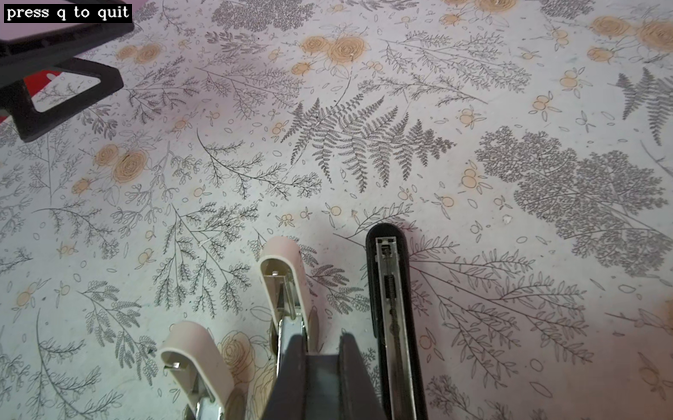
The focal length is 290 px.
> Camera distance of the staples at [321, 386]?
8.5 cm.
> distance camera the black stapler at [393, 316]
17.6 cm.
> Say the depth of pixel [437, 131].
25.7 cm.
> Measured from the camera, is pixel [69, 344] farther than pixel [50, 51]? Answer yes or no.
Yes.
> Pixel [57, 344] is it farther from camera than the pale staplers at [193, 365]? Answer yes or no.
Yes.
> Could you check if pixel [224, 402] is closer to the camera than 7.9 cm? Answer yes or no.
No.
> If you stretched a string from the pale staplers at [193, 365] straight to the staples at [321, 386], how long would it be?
11.0 cm.
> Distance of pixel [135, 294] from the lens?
23.7 cm.
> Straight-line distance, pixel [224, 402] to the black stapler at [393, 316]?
11.0 cm.
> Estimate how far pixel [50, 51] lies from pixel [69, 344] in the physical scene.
21.2 cm.
